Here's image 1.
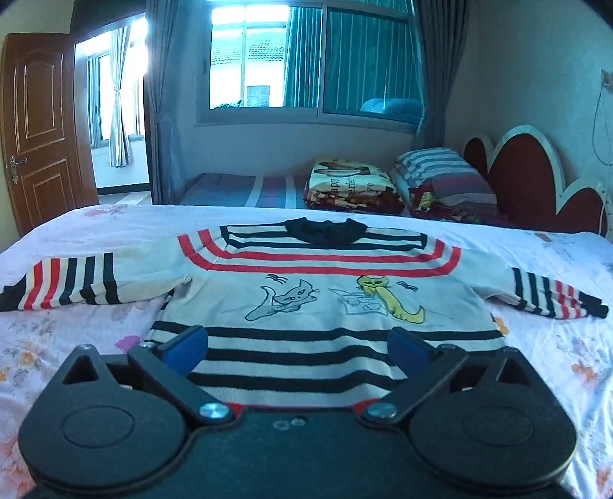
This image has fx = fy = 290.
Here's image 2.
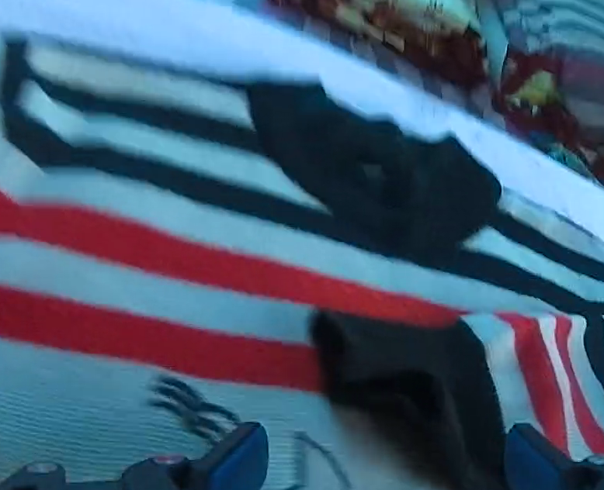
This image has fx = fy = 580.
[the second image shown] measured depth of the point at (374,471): 0.17 m.
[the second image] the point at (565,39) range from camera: 1.21 m.
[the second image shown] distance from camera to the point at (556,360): 0.23 m.
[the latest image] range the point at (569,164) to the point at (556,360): 1.02 m.
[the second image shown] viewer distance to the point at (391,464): 0.18 m.
